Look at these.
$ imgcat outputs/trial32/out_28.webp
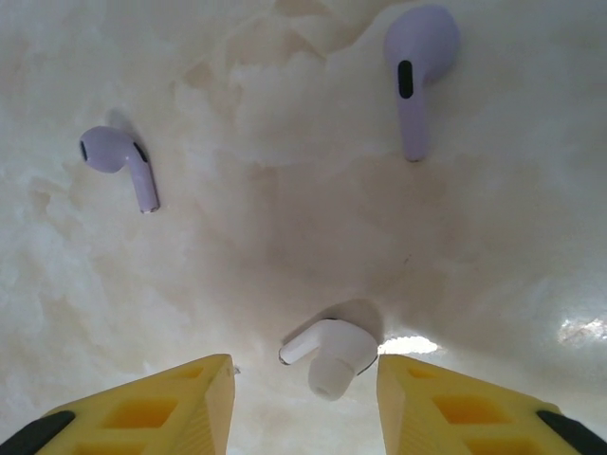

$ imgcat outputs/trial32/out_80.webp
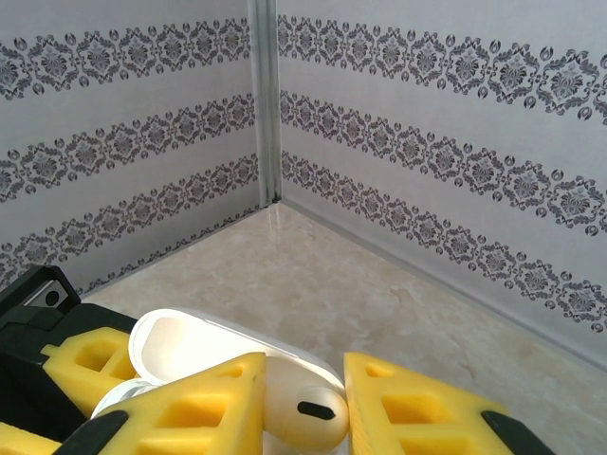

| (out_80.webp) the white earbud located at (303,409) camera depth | 8.9 centimetres. |
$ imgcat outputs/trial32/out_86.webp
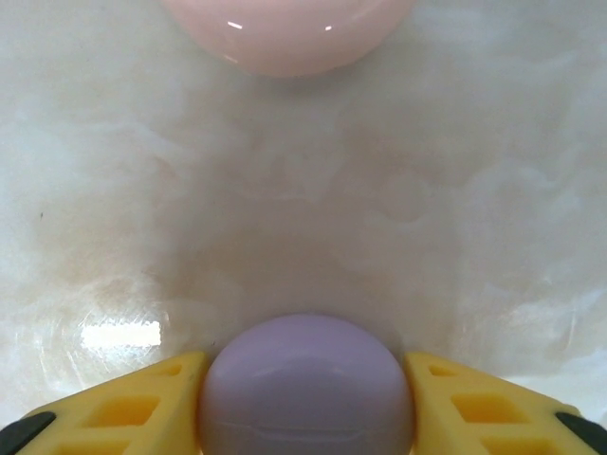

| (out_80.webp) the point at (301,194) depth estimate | 85.8 centimetres. |
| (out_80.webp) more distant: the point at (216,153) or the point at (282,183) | The point at (282,183). |
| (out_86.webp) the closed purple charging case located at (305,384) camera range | 7.5 centimetres. |
